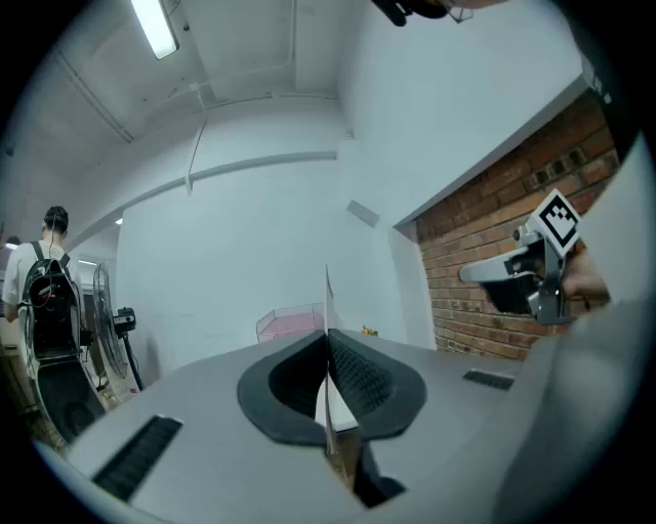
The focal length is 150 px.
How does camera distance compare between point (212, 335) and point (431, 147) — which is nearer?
point (431, 147)

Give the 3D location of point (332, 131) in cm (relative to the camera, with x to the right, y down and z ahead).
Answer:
(5.2, -108.5, 109.7)

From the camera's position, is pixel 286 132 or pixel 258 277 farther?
pixel 286 132

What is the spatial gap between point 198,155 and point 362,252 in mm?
1577

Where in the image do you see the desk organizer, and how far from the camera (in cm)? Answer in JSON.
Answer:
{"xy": [291, 321], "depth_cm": 83.3}

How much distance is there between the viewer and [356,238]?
1.018 metres

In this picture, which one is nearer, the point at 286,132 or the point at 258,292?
the point at 258,292

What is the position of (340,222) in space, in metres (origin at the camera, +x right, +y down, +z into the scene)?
(0.097, -0.244, 1.026)

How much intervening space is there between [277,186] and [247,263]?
0.579 m

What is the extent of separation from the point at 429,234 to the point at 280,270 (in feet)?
2.980

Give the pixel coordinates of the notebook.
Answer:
[329, 306]

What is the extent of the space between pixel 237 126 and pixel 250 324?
165.1 centimetres

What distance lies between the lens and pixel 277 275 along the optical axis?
923 mm

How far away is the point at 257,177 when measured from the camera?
1023 mm

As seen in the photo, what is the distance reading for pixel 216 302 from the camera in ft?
2.789

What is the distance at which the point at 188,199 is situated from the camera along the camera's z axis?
36.86 inches

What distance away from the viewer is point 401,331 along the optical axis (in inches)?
32.34

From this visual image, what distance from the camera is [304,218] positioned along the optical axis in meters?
1.005

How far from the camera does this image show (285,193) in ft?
3.349
